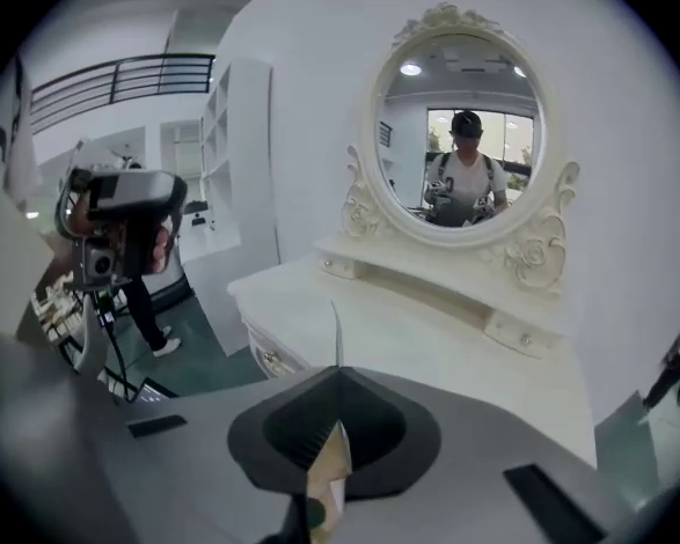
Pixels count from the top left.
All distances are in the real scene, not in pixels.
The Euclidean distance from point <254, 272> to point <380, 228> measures 90.5 centimeters.
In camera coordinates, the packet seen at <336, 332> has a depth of 34.7 centimeters.
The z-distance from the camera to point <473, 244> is 36.9 centimeters.
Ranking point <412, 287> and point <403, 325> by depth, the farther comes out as point <412, 287>.
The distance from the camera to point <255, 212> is 99.7 centimeters.
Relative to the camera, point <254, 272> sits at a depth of 110.3 centimeters.
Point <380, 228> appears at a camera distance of 55.0 centimeters.
